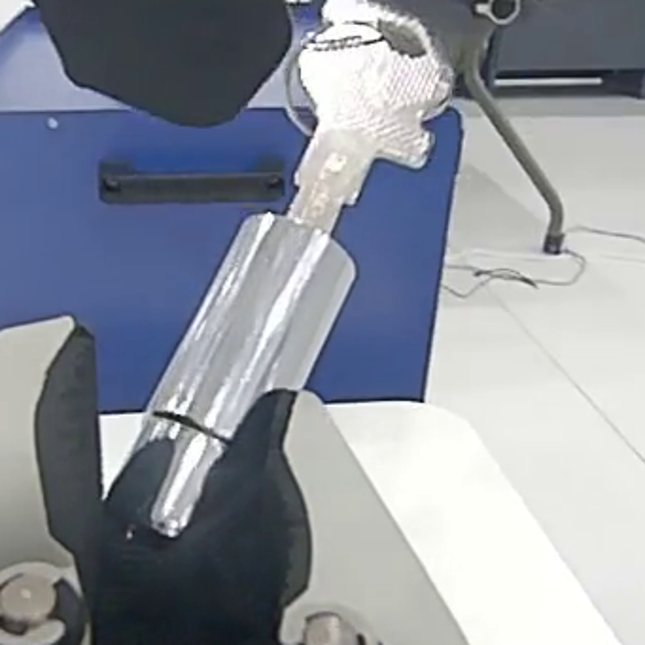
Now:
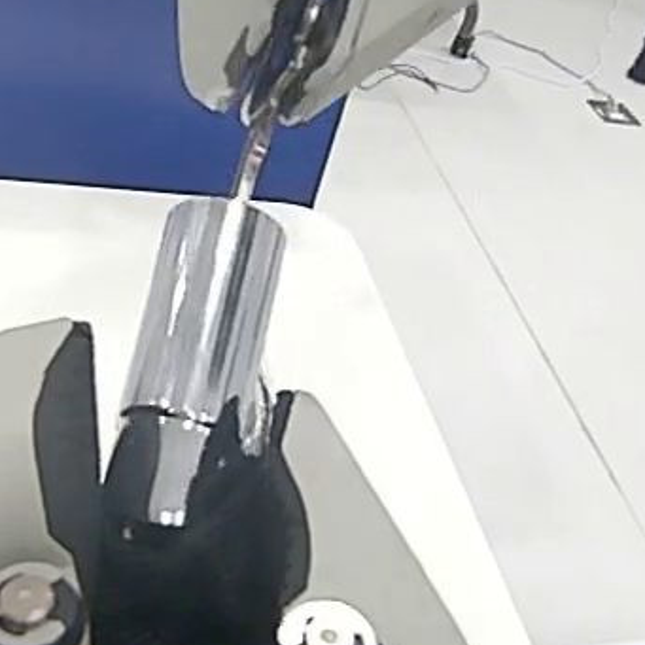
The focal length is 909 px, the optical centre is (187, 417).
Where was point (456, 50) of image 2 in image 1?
[548, 247]
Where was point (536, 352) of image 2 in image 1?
out of view
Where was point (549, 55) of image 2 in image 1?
out of view
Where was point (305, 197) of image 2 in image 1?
[414, 392]
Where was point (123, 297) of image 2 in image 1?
hidden
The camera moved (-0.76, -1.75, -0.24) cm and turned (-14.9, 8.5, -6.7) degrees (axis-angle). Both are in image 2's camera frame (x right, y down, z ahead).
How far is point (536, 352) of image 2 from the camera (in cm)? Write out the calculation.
Match in image 1: out of view, so can't triangulate
Depth by eye ≈ 169.8 cm
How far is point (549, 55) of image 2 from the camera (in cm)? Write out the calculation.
Match in image 1: out of view, so can't triangulate
Depth by eye ≈ 272.0 cm
